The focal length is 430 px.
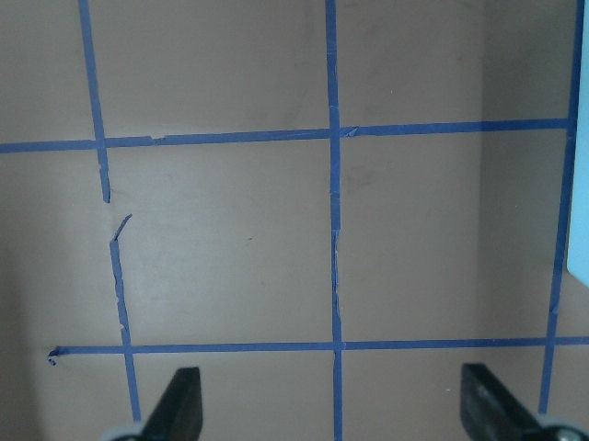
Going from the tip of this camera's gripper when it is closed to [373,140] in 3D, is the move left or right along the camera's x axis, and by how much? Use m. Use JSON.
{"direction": "right", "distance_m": 0.067}

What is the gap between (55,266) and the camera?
0.49 meters

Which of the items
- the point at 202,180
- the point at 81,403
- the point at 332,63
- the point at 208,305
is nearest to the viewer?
the point at 332,63

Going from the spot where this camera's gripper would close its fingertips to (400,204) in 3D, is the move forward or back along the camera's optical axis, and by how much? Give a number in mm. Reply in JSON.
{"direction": "forward", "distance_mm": 295}

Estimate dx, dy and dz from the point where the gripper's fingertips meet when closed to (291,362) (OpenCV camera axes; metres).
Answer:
(-0.018, 0.109, 0.342)

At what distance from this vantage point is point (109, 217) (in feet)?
1.54

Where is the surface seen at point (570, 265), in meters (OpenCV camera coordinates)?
(0.291, 0.047, 0.453)

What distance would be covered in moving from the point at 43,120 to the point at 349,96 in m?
0.32

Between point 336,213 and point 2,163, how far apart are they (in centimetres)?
36.6

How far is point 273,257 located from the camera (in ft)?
1.55

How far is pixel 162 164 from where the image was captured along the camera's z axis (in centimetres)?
45.6

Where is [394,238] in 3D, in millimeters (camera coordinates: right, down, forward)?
(106, 19, 463)

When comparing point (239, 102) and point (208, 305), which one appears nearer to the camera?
point (239, 102)

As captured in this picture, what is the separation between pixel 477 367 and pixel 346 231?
1.072 feet

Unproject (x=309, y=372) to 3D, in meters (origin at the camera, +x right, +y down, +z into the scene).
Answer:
(0.016, 0.179, 0.504)

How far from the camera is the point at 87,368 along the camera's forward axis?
20.30 inches

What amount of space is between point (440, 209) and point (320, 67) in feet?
0.63

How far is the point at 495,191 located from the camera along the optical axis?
1.468 ft

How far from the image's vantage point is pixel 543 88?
0.42 m

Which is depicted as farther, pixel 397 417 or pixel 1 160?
pixel 397 417

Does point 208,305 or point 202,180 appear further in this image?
point 208,305

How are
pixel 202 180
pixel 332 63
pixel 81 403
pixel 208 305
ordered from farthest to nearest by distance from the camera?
pixel 81 403 > pixel 208 305 > pixel 202 180 > pixel 332 63

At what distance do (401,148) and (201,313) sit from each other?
0.29 meters

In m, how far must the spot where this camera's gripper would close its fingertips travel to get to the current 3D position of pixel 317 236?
0.31

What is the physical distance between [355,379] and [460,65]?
36.3 cm

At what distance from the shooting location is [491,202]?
0.45 metres

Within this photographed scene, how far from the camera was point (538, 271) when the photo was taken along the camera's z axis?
46.5cm
